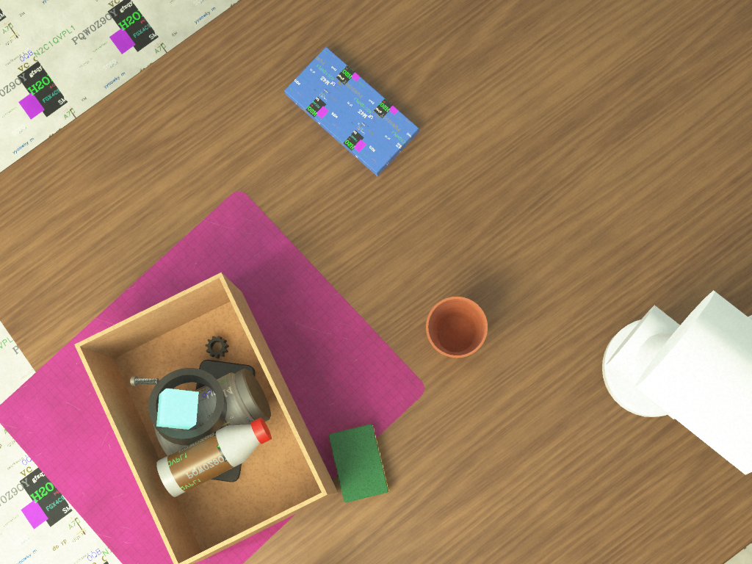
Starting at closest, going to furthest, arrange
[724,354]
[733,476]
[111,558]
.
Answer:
[724,354], [733,476], [111,558]

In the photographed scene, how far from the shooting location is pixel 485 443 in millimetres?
1702

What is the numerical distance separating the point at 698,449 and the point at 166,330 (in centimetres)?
72.4

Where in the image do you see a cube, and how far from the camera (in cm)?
[177, 409], 156.3 cm

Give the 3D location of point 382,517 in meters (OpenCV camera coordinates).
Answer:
(0.009, 0.310, 1.694)

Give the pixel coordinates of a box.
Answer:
[352, 111]

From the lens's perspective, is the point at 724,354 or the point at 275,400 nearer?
the point at 724,354

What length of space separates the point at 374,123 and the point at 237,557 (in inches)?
24.00

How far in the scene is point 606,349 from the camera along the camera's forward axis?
5.577 feet

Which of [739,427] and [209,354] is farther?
[209,354]

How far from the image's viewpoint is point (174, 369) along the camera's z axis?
1733mm

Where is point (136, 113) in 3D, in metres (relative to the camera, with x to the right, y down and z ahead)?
(-0.333, -0.235, 1.793)

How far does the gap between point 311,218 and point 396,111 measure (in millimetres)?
187

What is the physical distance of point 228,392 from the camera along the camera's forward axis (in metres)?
1.633

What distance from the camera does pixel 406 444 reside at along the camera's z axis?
5.599ft

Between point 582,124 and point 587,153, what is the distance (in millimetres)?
41

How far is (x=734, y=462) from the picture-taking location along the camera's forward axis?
982 mm

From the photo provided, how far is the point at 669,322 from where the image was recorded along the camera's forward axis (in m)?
1.580

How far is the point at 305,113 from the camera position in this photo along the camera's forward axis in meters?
1.781
